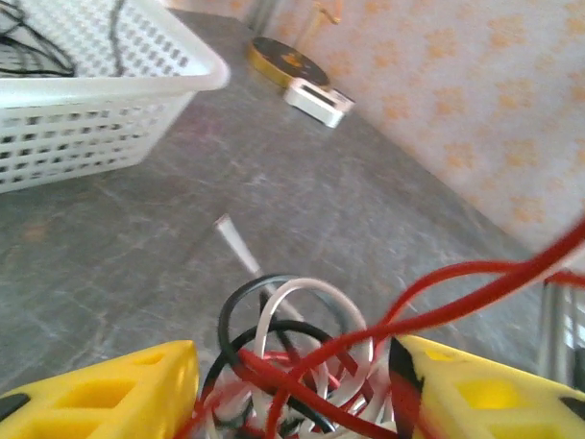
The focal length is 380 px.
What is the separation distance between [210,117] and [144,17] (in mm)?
139

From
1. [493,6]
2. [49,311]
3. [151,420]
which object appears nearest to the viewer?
[151,420]

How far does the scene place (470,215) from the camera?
588 millimetres

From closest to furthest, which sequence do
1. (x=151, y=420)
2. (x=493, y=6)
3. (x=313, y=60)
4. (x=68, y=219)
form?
(x=151, y=420) < (x=68, y=219) < (x=493, y=6) < (x=313, y=60)

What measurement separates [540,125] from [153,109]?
1.920 ft

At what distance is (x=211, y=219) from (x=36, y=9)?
26.8 cm

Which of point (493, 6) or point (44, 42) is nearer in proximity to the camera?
point (44, 42)

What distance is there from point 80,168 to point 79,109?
0.067 meters

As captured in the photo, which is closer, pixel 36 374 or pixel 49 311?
pixel 36 374

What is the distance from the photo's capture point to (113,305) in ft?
0.735

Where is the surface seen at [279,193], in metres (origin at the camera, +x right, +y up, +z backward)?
(-0.014, 0.027, -0.386)

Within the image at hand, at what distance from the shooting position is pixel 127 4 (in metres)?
0.305

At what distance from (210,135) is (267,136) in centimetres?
8.2

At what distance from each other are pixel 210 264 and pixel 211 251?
0.53 inches

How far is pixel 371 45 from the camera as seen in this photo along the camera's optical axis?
685 mm

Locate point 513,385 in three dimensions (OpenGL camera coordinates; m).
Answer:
(0.039, -0.029, -0.067)

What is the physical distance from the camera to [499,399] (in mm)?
69

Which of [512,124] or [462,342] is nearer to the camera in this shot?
[462,342]

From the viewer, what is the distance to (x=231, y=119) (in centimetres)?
44.8

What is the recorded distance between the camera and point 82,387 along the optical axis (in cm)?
7.0

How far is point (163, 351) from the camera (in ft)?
0.274

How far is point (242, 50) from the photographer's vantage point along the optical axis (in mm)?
628

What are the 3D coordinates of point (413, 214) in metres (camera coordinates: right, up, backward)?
(0.158, 0.006, -0.496)
